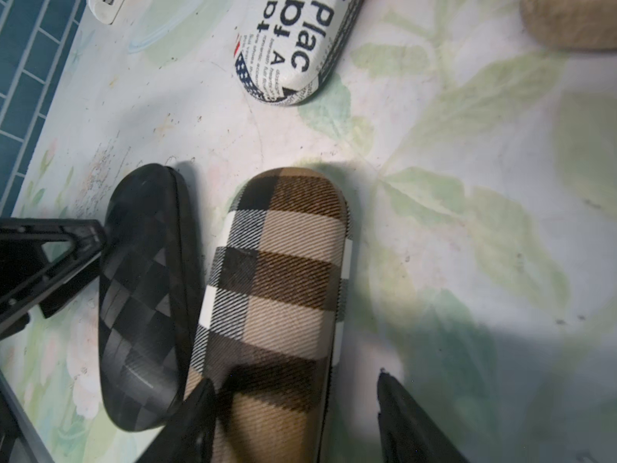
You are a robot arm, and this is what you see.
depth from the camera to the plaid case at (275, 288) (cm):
10.2
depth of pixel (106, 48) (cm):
39.0
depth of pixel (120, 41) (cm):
36.5
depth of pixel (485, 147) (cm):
11.2
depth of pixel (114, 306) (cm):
15.7
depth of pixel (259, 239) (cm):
11.0
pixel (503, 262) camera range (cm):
10.0
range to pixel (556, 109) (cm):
10.5
